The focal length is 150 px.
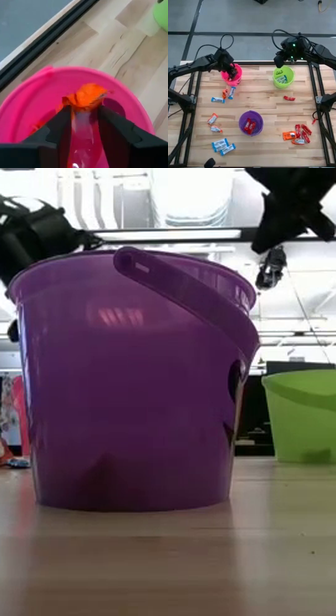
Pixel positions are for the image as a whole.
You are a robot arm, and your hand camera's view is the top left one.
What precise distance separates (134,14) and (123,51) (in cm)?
9.9

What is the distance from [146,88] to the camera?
0.932ft

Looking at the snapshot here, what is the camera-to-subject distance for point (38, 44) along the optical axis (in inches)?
10.33

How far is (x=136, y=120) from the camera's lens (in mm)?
153

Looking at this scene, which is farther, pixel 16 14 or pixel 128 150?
pixel 16 14

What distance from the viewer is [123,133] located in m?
0.068

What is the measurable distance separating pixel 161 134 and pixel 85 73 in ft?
0.632

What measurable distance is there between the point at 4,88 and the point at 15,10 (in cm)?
131.4

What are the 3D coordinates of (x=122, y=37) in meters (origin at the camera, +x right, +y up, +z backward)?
(0.077, 0.094, -0.313)

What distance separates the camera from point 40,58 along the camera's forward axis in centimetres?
26.9

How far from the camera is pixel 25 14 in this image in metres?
1.278

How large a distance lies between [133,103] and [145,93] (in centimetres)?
14.6

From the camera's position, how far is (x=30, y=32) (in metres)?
1.224

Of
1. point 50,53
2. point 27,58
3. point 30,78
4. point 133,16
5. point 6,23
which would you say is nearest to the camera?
point 30,78

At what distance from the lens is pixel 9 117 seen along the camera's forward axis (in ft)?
0.451

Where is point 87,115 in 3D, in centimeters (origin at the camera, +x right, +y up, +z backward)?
(0.3, -2.3, -11.1)

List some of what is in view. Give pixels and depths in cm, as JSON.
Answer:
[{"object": "orange candy", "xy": [85, 97], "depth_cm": 10.7}]

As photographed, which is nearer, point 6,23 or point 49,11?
point 6,23
